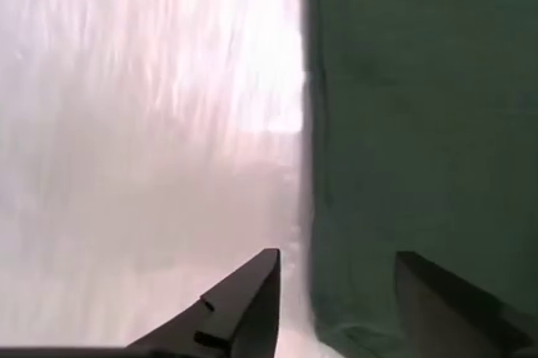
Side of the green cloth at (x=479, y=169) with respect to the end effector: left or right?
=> right
